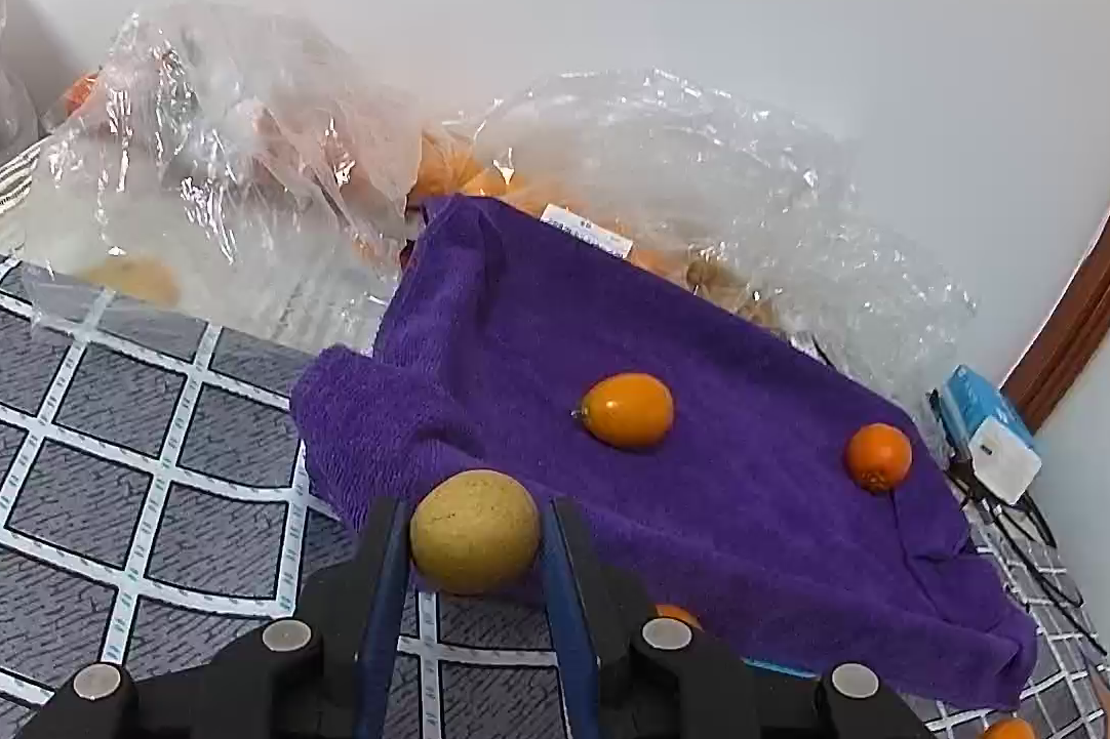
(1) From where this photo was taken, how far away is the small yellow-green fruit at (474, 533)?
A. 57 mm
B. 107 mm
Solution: B. 107 mm
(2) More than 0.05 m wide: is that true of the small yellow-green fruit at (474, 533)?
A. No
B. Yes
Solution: A. No
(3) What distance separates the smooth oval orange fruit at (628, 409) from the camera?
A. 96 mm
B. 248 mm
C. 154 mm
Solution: B. 248 mm
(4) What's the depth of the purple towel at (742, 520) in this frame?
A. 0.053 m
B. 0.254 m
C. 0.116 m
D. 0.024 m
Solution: B. 0.254 m
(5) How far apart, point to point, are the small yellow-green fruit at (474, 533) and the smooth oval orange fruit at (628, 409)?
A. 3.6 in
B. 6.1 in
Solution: B. 6.1 in
